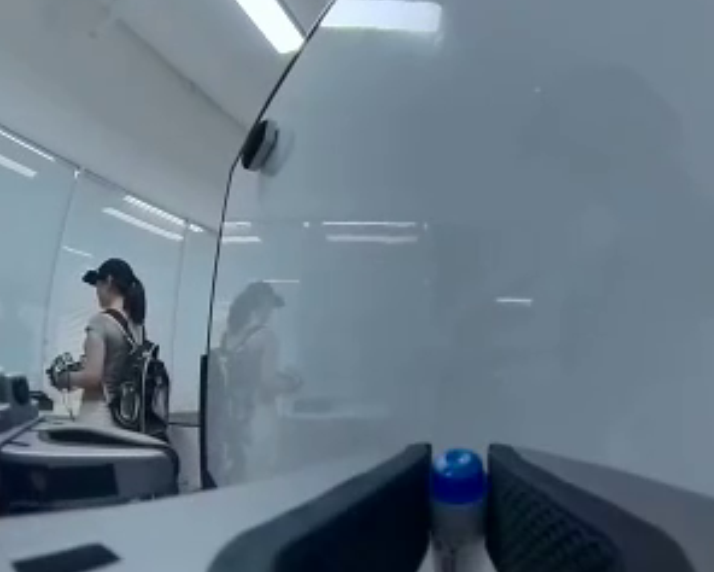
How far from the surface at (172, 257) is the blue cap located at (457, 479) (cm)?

348cm

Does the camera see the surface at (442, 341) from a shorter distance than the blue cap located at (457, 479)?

nope

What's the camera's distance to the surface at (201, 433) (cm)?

104cm

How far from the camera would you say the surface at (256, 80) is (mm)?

2977mm

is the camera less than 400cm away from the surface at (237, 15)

yep

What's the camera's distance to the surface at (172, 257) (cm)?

316cm

